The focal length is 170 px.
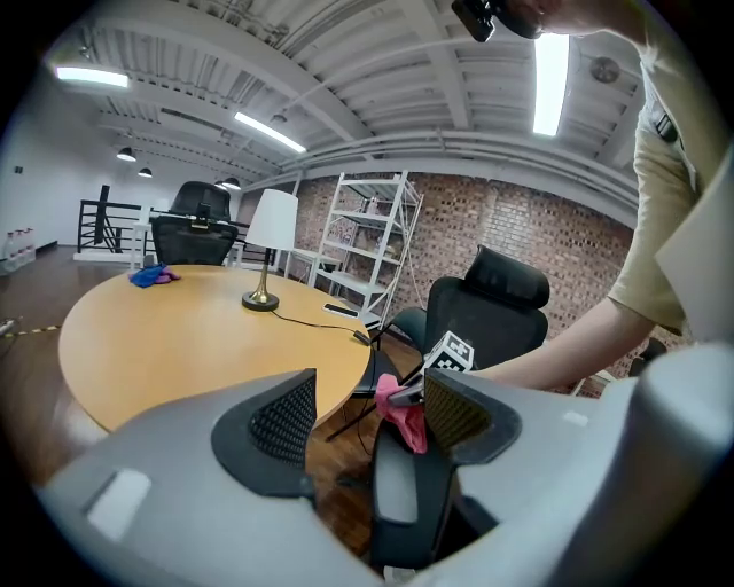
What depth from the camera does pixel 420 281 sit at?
85.11 inches

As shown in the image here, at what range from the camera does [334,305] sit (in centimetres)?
74.0

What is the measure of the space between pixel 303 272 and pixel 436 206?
267.1cm

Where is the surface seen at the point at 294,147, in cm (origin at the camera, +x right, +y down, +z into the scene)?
(-117.0, -216.9, 213.4)

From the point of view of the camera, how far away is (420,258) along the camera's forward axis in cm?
216.4

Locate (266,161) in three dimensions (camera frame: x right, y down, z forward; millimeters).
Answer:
(-2648, -3241, 3491)

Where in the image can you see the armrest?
[395, 505]

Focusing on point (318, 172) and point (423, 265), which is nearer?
point (423, 265)

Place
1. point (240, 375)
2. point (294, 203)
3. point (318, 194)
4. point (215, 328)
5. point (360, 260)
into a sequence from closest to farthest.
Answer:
point (240, 375), point (215, 328), point (294, 203), point (360, 260), point (318, 194)

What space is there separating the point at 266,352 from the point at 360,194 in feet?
8.605

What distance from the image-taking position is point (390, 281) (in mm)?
2385

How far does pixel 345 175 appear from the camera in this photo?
2.893 metres

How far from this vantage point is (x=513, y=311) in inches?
20.42

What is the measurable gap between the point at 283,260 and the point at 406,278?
3.054m

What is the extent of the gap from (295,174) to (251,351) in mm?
4636

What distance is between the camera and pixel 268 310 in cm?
51.3

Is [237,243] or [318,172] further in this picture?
[318,172]

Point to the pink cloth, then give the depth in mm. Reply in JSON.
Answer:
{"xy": [410, 422], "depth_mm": 316}

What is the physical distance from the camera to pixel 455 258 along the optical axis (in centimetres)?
192.5
